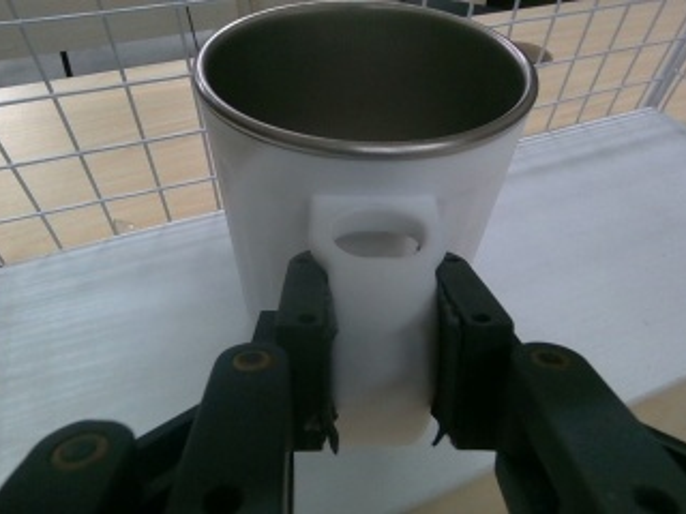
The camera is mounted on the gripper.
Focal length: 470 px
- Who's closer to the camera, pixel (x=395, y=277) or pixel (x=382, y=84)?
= pixel (x=395, y=277)
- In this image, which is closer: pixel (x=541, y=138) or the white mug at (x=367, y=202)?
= white mug at (x=367, y=202)
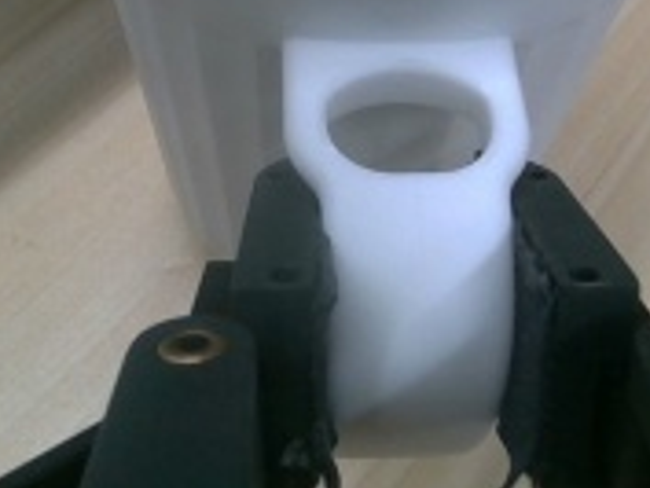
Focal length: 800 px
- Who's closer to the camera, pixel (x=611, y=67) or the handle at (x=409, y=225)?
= handle at (x=409, y=225)
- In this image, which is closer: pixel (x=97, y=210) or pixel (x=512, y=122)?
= pixel (x=512, y=122)
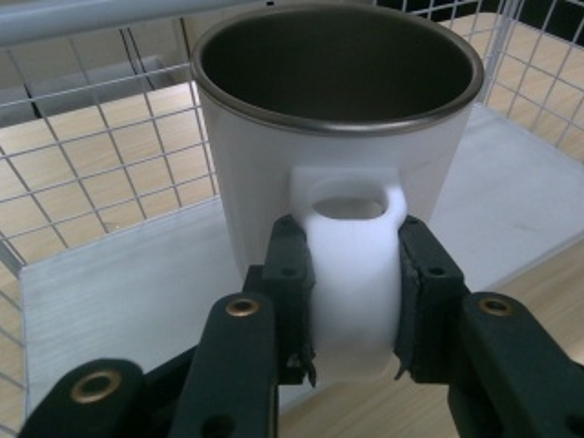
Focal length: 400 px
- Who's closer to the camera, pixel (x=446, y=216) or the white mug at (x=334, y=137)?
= white mug at (x=334, y=137)
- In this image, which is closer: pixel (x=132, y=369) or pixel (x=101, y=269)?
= pixel (x=132, y=369)
